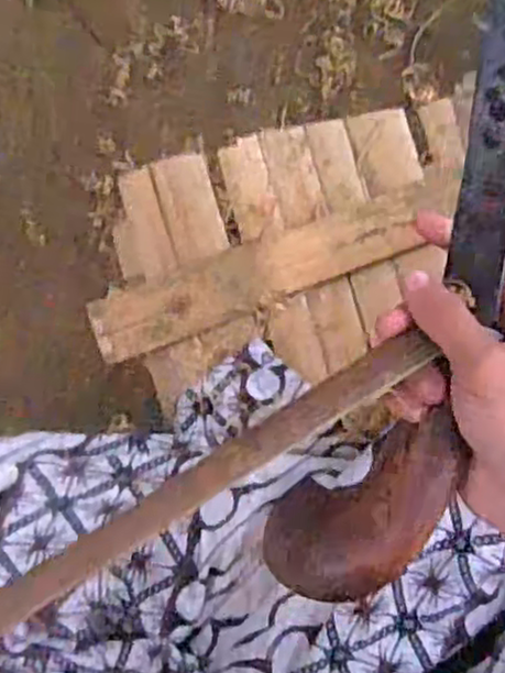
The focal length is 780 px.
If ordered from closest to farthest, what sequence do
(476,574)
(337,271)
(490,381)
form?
(490,381), (476,574), (337,271)

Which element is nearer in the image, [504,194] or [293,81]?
[504,194]

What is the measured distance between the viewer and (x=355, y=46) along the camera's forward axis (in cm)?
105.9

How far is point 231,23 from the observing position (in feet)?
3.576

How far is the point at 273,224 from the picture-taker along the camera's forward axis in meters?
0.562

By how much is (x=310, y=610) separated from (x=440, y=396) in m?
0.194

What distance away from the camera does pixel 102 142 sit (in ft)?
3.635

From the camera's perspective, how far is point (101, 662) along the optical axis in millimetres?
460

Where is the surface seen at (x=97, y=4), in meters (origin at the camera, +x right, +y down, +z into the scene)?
(-0.222, -0.477, 1.127)

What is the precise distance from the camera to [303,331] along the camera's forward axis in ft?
1.829

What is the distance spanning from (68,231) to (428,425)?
35.23 inches

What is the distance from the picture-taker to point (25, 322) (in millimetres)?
1149

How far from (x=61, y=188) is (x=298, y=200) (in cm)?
64.8

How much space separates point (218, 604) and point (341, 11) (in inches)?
34.02

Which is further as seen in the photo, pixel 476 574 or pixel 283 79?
pixel 283 79

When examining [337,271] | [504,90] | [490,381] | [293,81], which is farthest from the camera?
[293,81]

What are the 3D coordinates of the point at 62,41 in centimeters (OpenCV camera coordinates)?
(-27.0, -42.1, 112.3)

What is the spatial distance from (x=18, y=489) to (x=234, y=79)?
74.6 cm

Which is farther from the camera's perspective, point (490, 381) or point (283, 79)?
point (283, 79)

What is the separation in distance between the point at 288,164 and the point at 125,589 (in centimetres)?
30.6

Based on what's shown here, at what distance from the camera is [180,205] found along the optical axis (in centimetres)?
55.7

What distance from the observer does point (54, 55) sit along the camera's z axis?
1125 mm

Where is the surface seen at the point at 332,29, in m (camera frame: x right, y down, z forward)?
(0.112, -0.430, 1.069)
